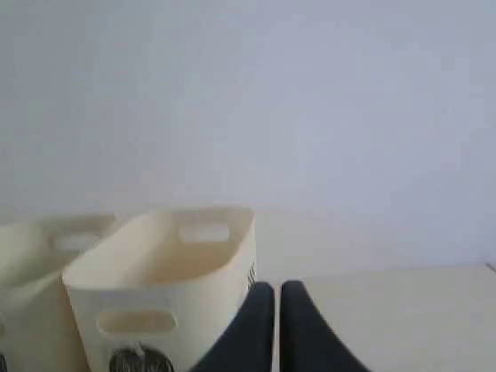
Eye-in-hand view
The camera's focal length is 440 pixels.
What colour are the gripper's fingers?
The gripper's fingers are black.
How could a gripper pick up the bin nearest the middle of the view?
Grip it by the rim or through one of the handle cutouts in its sides, and lift it level.
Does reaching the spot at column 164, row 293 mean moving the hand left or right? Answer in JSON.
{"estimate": "left"}
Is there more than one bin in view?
Yes, there are two bins next to each other on the left.
